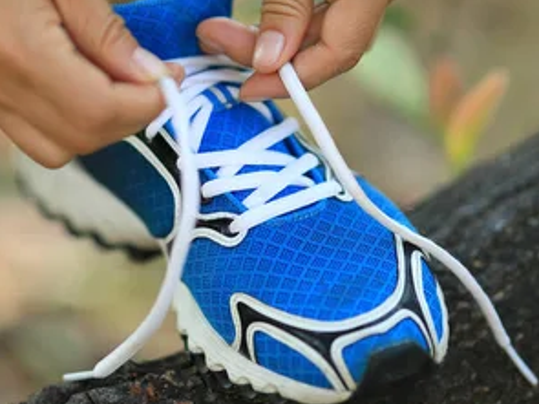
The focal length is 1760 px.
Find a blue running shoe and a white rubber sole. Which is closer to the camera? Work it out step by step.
Blue running shoe: pixel (253, 231), depth ≈ 66.7 cm
White rubber sole: pixel (134, 233), depth ≈ 77.2 cm
Comparison: 66.7 < 77.2
Answer: blue running shoe
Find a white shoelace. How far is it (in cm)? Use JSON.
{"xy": [262, 192], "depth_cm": 67.4}
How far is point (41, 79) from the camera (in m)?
0.606
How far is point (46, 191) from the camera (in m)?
0.812
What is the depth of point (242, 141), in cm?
69.6
